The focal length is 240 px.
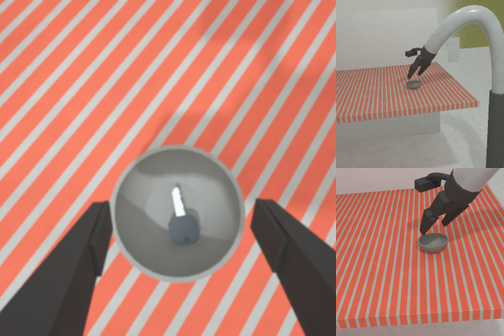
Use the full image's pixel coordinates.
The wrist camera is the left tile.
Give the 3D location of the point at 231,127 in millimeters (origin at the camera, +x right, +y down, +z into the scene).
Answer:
(52, -34, 195)

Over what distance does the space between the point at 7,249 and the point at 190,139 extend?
0.523 ft

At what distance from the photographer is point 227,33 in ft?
0.707

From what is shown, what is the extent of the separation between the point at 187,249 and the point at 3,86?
0.200 m

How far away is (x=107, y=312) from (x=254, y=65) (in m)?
0.229

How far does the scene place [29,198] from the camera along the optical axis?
0.582 ft

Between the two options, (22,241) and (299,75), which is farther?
(299,75)

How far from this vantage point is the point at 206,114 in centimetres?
19.7

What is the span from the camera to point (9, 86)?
19.7 centimetres

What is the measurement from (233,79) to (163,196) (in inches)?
4.68

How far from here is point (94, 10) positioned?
21.7 centimetres

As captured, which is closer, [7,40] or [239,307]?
[239,307]

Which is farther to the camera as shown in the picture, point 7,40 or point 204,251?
point 7,40

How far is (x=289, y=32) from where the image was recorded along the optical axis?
21.8 cm

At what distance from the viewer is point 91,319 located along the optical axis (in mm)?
161

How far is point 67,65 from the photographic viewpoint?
0.204 metres

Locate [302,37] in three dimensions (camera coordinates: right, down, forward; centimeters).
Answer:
(12.3, -11.9, 21.7)

